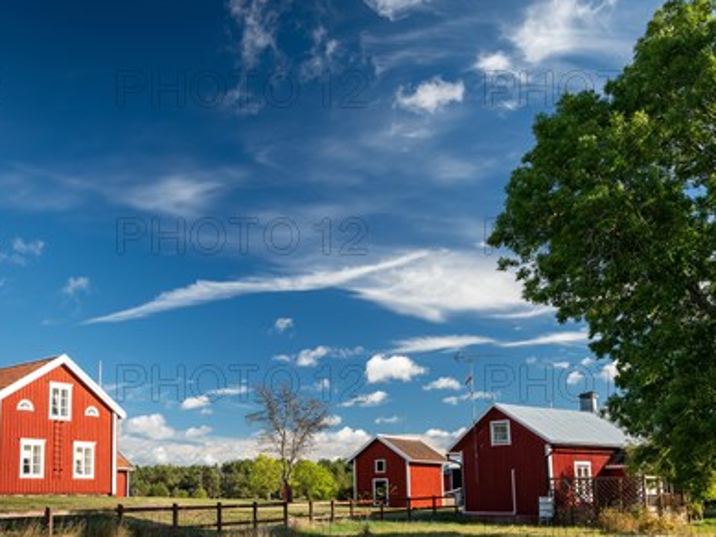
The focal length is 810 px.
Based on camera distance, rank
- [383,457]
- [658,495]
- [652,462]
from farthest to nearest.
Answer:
[383,457]
[658,495]
[652,462]

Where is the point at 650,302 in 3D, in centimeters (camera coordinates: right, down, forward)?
(815, 97, 2325)

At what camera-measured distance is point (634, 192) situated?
2344 cm

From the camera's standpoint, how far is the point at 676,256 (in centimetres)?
2291

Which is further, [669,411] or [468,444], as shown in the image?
[468,444]

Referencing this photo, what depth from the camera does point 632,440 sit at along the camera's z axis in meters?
42.1

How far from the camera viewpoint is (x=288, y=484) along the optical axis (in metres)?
61.1

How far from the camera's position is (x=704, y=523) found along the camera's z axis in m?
39.3

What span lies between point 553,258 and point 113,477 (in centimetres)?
2906

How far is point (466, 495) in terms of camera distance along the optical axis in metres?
42.4

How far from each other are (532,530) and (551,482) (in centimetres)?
753

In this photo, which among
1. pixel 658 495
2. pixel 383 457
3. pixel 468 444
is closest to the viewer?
pixel 658 495

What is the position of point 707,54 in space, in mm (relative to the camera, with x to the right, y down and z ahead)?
(9439, -5804, 22796)

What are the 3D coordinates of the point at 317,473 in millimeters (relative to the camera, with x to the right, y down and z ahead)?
(-3498, 17560, 68423)

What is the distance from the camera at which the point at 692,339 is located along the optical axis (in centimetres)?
2305

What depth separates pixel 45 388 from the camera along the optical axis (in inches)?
1583

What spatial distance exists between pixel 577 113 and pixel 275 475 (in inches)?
2109

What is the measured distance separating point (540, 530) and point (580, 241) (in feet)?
43.1

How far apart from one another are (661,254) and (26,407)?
100ft

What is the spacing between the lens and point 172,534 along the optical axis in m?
21.6

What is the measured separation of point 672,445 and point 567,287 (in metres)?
5.47
